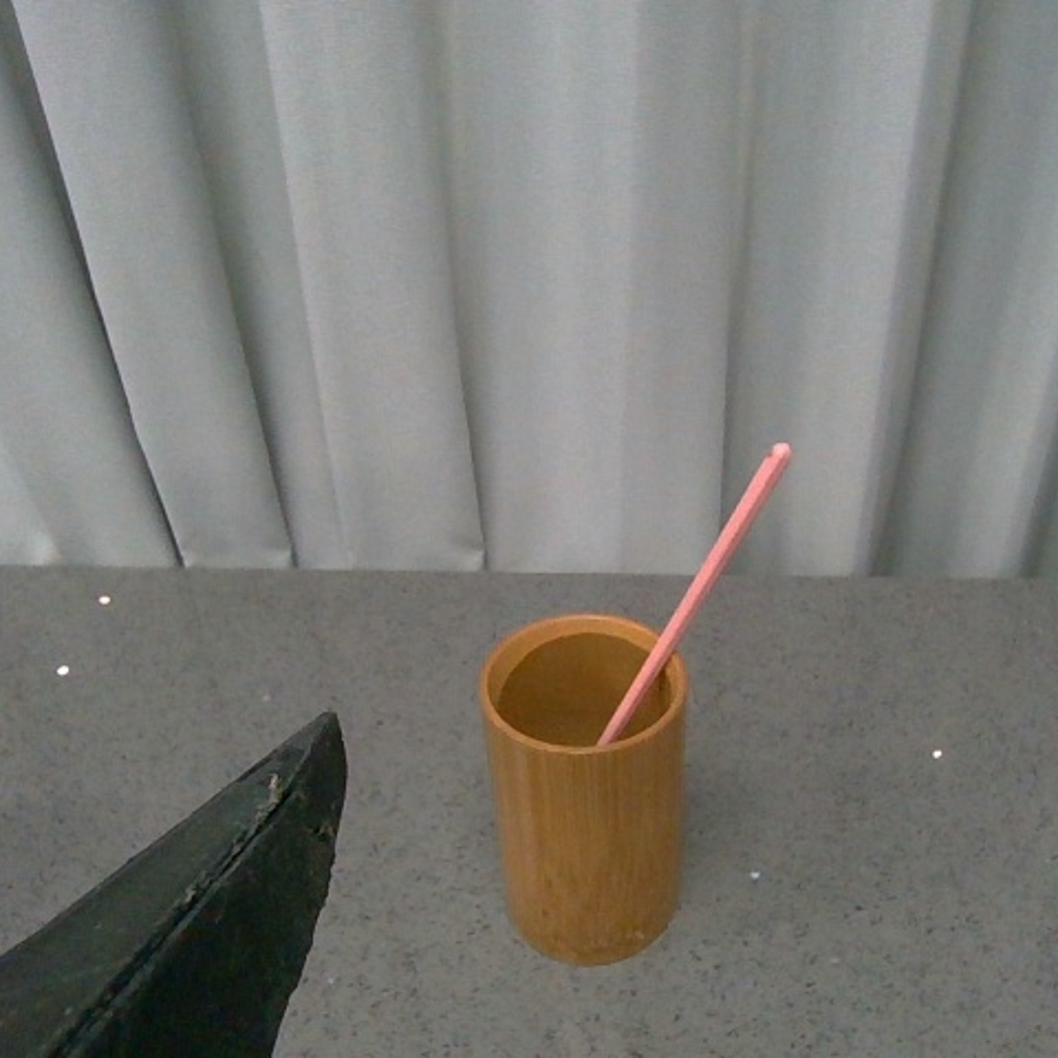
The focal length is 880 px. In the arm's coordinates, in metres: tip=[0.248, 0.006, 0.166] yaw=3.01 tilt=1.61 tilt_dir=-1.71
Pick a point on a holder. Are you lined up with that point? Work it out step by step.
Holder: pixel (587, 821)
Going straight down, the gripper lands: below the picture
Gap right in the picture ~ -0.025 m
Gap up in the picture ~ 0.165 m
Picture right, in the arm's axes = (cos(yaw), sin(yaw)) = (cos(3.01), sin(3.01)) = (-0.991, 0.131)
Picture up, in the arm's axes = (-sin(yaw), cos(yaw)) = (-0.131, -0.991)
Move = gap right * picture right + gap up * picture up = -0.025 * (-0.991, 0.131) + 0.165 * (-0.131, -0.991) = (0.003, -0.167) m
Goal = tip + move = (0.248, 0.006) + (0.003, -0.167) = (0.251, -0.161) m
Length of the move = sqrt(0.003**2 + (-0.167)**2) = 0.167 m
Lined up (within 0.02 m)? 0.167 >= 0.02, so no
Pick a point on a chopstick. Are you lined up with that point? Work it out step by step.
Chopstick: pixel (695, 596)
Going straight down, the gripper lands: below the picture
Gap right in the picture ~ 0.019 m
Gap up in the picture ~ 0.214 m
Picture right, in the arm's axes = (cos(yaw), sin(yaw)) = (cos(3.01), sin(3.01)) = (-0.991, 0.131)
Picture up, in the arm's axes = (-sin(yaw), cos(yaw)) = (-0.131, -0.991)
Move = gap right * picture right + gap up * picture up = 0.019 * (-0.991, 0.131) + 0.214 * (-0.131, -0.991) = (-0.047, -0.210) m
Goal = tip + move = (0.248, 0.006) + (-0.047, -0.210) = (0.201, -0.204) m
Length of the move = sqrt((-0.047)**2 + (-0.210)**2) = 0.215 m
Lined up (within 0.02 m)? 0.215 >= 0.02, so no
